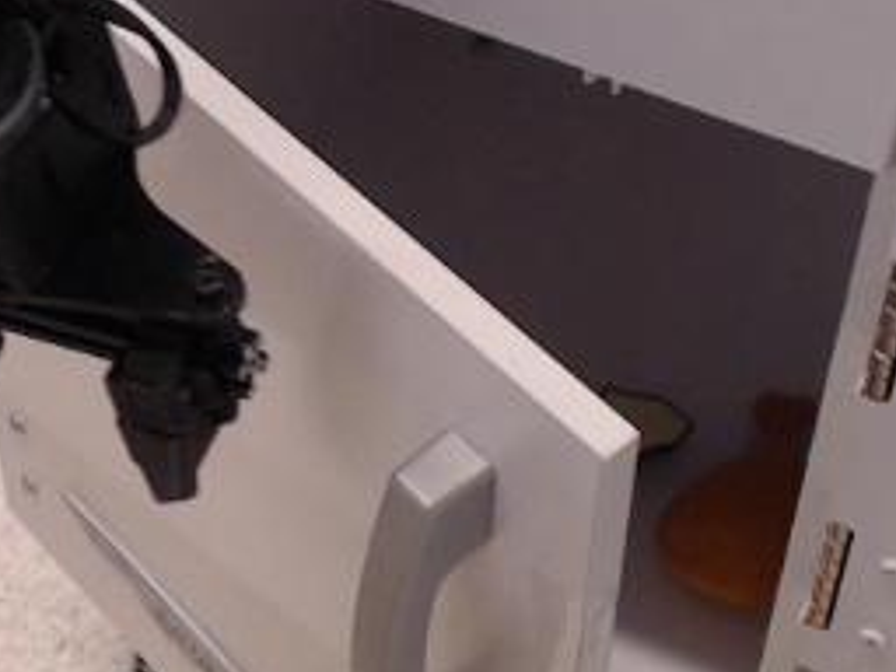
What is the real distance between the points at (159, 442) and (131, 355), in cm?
1.9
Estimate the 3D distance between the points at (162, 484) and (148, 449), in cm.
1.6
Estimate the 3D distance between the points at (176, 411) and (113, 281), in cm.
2.8
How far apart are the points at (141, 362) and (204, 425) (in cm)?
4.3
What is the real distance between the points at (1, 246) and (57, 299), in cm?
1.7
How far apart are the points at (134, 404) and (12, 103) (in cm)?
7.0
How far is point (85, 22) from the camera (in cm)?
39.0
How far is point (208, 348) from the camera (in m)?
0.402
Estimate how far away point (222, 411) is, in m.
0.446
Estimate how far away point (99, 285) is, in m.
0.398
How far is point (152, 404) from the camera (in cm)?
40.3
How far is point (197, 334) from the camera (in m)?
0.405
